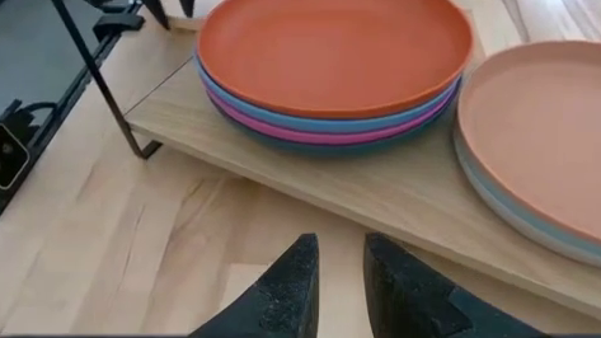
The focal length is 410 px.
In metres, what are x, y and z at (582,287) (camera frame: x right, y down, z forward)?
(0.156, 0.066, 0.223)

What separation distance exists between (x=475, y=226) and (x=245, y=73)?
0.19 m

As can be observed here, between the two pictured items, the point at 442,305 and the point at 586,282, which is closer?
the point at 442,305

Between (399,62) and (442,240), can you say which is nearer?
(442,240)

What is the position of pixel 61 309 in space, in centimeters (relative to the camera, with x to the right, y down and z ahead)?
(-16.3, 9.6, 28.1)

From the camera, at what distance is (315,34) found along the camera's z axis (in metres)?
0.34

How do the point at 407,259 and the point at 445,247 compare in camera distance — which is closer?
the point at 407,259

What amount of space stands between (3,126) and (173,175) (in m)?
0.14

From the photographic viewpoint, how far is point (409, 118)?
0.26 meters

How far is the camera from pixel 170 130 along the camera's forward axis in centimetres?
32.7

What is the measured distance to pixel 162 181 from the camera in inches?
13.95

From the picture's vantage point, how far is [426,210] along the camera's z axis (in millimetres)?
264

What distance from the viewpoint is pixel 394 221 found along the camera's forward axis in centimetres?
26.0

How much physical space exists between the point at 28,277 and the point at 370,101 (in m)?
0.28

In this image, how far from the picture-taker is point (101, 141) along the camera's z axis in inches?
15.46

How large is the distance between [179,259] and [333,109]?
0.16 metres

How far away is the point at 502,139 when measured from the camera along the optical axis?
29.4 cm

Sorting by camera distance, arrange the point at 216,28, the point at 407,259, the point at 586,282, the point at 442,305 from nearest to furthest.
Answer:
1. the point at 442,305
2. the point at 407,259
3. the point at 586,282
4. the point at 216,28

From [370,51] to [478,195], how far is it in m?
0.13

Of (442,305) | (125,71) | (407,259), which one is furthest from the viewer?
(125,71)

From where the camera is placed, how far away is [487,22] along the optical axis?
47.9cm

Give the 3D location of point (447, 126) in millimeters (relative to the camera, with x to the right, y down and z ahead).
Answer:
(111, -32, 310)

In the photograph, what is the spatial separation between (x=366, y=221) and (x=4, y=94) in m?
2.04
